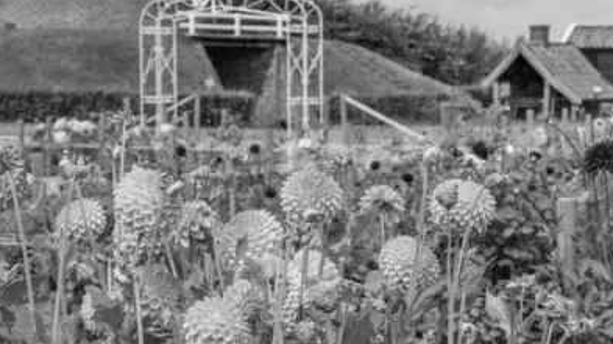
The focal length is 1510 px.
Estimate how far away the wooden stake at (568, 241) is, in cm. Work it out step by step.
Edge pixels: (570, 197), (570, 274)
True size ≈ 34.0 cm
Size in pixels = 274 − 197 = 77 px
Distance from the camera = focal length × true size / size in pixels = 1510 × 34.0 / 77 = 666.8 cm
